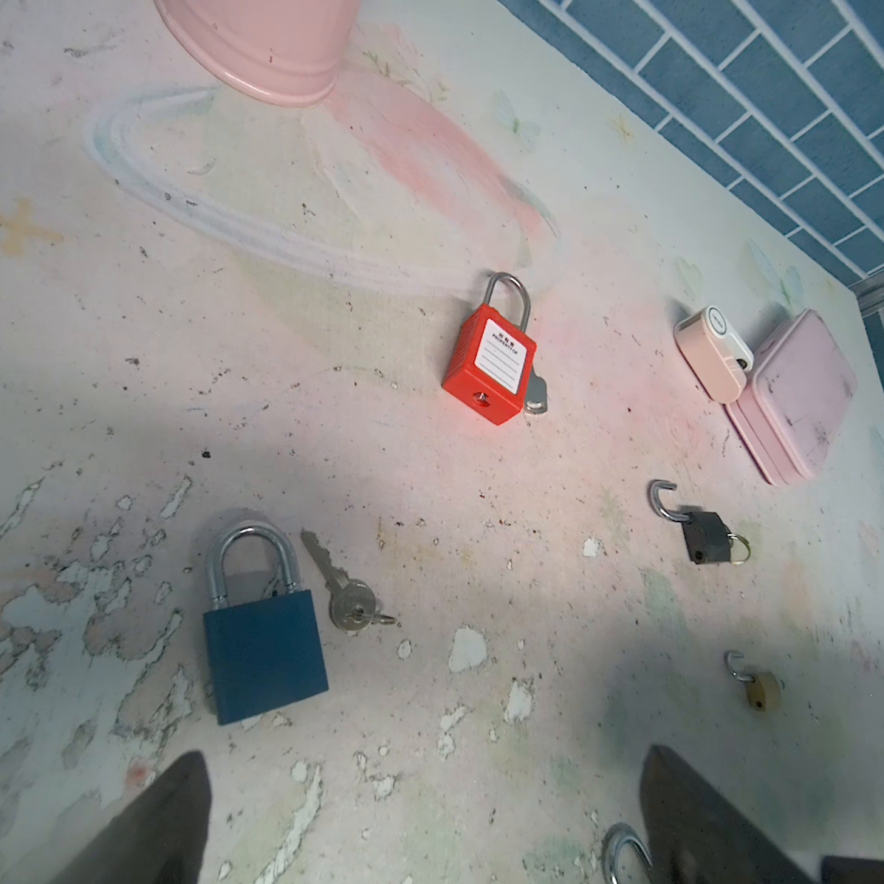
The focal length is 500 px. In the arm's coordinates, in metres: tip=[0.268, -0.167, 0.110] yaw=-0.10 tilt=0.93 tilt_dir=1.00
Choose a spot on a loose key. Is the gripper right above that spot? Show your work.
Loose key: at (341, 595)
Going straight down, the gripper lands at: (265, 727)
Offset right in the image ≈ 0.026 m
Offset up in the image ≈ 0.045 m
Image right, in the arm's axes = (cos(yaw), sin(yaw)) = (cos(-0.10), sin(-0.10)) = (0.995, -0.100)
Image up, in the arm's axes = (-sin(yaw), cos(yaw)) = (0.100, 0.995)
Move = offset right × image right + offset up × image up = 0.026 × (0.995, -0.100) + 0.045 × (0.100, 0.995) = (0.030, 0.042) m
Target = tip + move = (0.268, -0.167) + (0.030, 0.042) = (0.298, -0.125) m
Distance to move = √(0.030² + 0.042²) = 0.052 m
Lined up (within 0.02 m)? 0.052 ≥ 0.02, so no
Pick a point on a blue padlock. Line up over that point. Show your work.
Blue padlock: at (265, 659)
Going straight down, the gripper lands at: (265, 727)
Offset right in the image ≈ -0.006 m
Offset up in the image ≈ 0.021 m
Image right, in the arm's axes = (cos(yaw), sin(yaw)) = (cos(-0.10), sin(-0.10)) = (0.995, -0.100)
Image up, in the arm's axes = (-sin(yaw), cos(yaw)) = (0.100, 0.995)
Move = offset right × image right + offset up × image up = -0.006 × (0.995, -0.100) + 0.021 × (0.100, 0.995) = (-0.004, 0.021) m
Target = tip + move = (0.268, -0.167) + (-0.004, 0.021) = (0.264, -0.146) m
Distance to move = √((-0.004)² + 0.021²) = 0.021 m
Already lined up (within 0.02 m)? 0.021 ≥ 0.02, so no
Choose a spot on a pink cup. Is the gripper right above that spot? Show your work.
Pink cup: at (260, 46)
Going straight down, the gripper lands at: (265, 727)
Offset right in the image ≈ -0.035 m
Offset up in the image ≈ 0.271 m
Image right, in the arm's axes = (cos(yaw), sin(yaw)) = (cos(-0.10), sin(-0.10)) = (0.995, -0.100)
Image up, in the arm's axes = (-sin(yaw), cos(yaw)) = (0.100, 0.995)
Move = offset right × image right + offset up × image up = -0.035 × (0.995, -0.100) + 0.271 × (0.100, 0.995) = (-0.008, 0.273) m
Target = tip + move = (0.268, -0.167) + (-0.008, 0.273) = (0.260, 0.106) m
Distance to move = √((-0.008)² + 0.273²) = 0.273 m
Lined up (within 0.02 m)? 0.273 ≥ 0.02, so no
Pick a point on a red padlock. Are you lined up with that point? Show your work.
Red padlock: at (490, 360)
Going straight down, the gripper lands at: (265, 727)
Offset right in the image ≈ 0.091 m
Offset up in the image ≈ 0.155 m
Image right, in the arm's axes = (cos(yaw), sin(yaw)) = (cos(-0.10), sin(-0.10)) = (0.995, -0.100)
Image up, in the arm's axes = (-sin(yaw), cos(yaw)) = (0.100, 0.995)
Move = offset right × image right + offset up × image up = 0.091 × (0.995, -0.100) + 0.155 × (0.100, 0.995) = (0.106, 0.145) m
Target = tip + move = (0.268, -0.167) + (0.106, 0.145) = (0.374, -0.022) m
Distance to move = √(0.106² + 0.145²) = 0.180 m
Lined up (within 0.02 m)? 0.180 ≥ 0.02, so no
